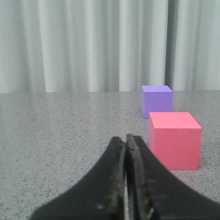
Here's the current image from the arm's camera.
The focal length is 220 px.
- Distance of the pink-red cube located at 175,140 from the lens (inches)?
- The camera is 11.4 in from the pink-red cube located at 175,140.
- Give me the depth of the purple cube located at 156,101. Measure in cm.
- Roughly 47.4 cm.
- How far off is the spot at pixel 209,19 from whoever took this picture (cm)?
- Close to 66.1 cm.
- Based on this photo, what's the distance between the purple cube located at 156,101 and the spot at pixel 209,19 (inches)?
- 14.8 in
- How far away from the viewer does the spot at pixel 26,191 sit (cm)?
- Looks like 27.7 cm.
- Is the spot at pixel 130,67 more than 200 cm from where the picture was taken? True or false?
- false
